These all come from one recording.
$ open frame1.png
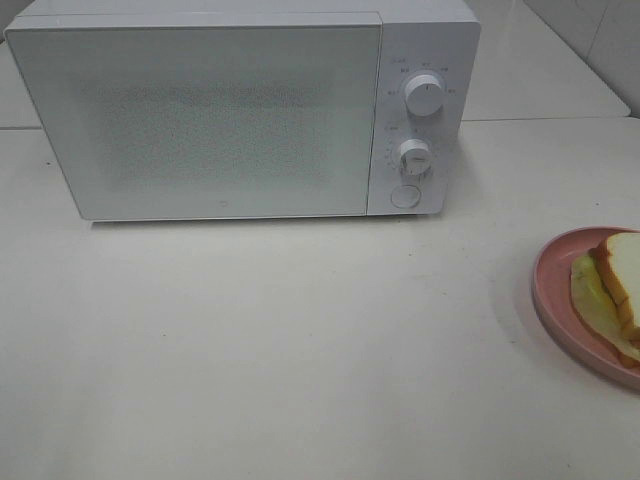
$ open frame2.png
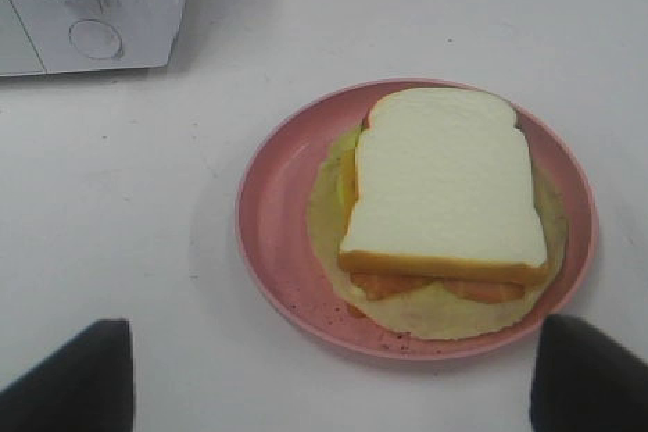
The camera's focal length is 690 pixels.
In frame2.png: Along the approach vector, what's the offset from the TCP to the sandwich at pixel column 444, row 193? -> 264 millimeters
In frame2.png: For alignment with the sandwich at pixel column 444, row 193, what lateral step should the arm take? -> right by 69 millimeters
